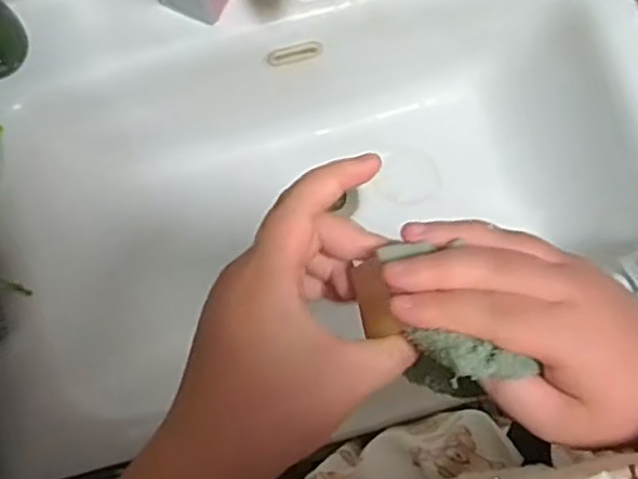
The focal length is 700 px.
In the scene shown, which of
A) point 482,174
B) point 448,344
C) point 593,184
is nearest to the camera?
point 448,344

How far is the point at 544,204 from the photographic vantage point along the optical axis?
0.749 metres

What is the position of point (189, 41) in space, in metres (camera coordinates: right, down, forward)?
(-0.142, -0.217, 0.789)

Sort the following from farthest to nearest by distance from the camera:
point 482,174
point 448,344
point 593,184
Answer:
point 482,174 → point 593,184 → point 448,344

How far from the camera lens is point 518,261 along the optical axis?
27.6 centimetres

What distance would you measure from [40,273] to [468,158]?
0.480m

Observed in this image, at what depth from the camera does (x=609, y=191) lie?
2.303ft

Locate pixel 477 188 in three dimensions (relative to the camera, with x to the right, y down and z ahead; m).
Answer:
(0.180, -0.057, 0.791)

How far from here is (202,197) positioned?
848mm

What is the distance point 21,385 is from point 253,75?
16.83 inches

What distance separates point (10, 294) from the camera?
60.3cm

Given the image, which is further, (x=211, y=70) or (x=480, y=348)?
(x=211, y=70)

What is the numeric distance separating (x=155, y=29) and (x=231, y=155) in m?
0.165

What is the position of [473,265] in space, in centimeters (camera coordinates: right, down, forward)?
(6.0, 1.0, 27.0)

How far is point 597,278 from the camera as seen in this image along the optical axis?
286mm

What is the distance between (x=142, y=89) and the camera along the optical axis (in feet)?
2.585

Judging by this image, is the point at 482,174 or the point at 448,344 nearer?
the point at 448,344

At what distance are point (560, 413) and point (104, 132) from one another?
627mm

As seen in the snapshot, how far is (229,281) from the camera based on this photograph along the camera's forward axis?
284mm

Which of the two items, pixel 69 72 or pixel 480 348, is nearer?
pixel 480 348

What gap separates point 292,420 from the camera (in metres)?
0.268

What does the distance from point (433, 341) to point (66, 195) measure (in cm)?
59.2

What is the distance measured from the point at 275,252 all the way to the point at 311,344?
0.125 ft
